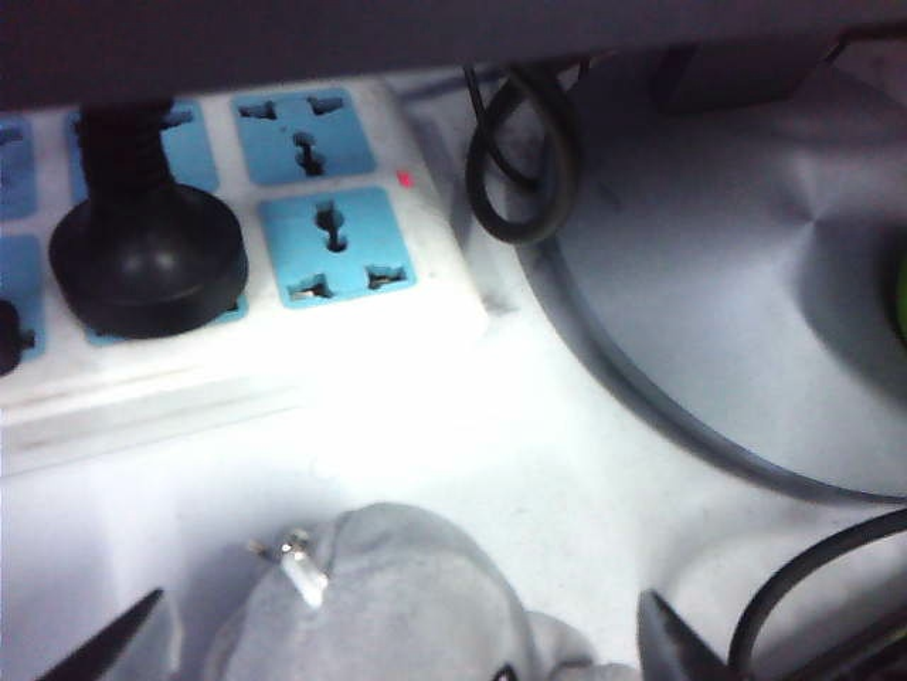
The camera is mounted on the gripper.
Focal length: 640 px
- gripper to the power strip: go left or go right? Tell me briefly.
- left
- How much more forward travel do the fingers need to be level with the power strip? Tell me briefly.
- 11.9 centimetres or so.
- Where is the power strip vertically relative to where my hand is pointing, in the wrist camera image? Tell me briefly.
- About 3.7 centimetres up.
